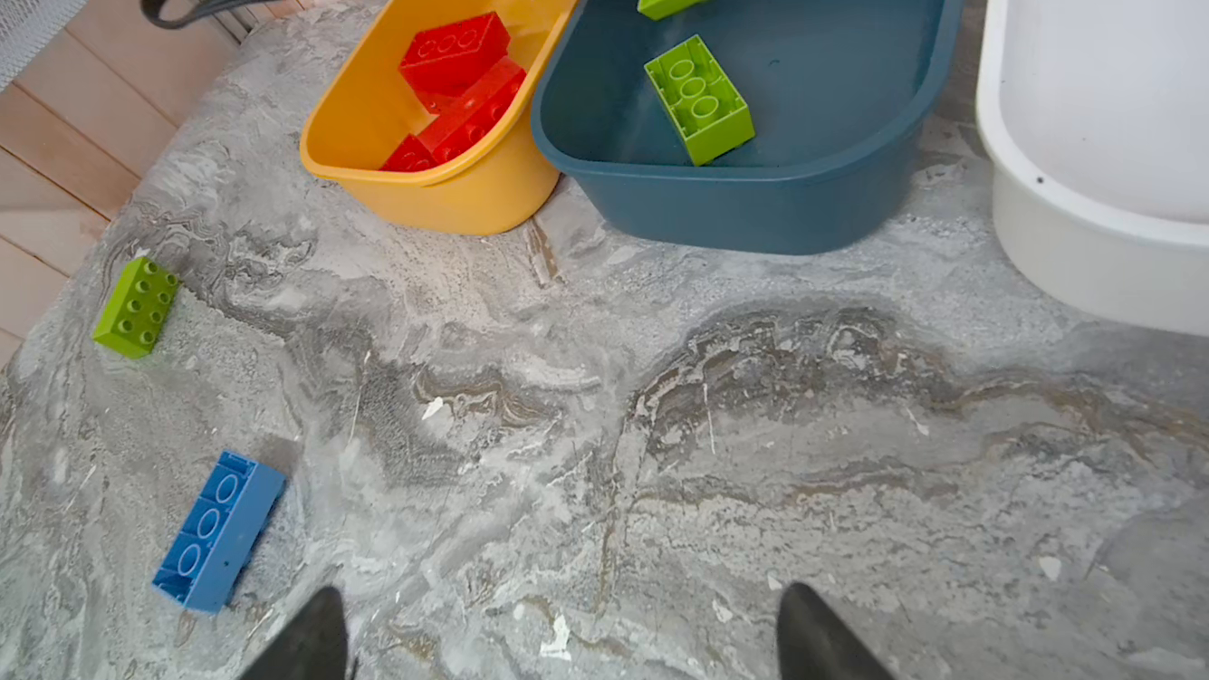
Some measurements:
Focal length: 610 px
Query: In standard pixel coordinates, does the blue lego at (217,537) have a smaller x-coordinate than the lime green lego at (701,99)?
Result: Yes
Query: In a left-right mirrored copy of the photo, which side of the lime green lego at (701,99) is the blue lego at (217,537) on, left or right?
Result: Right
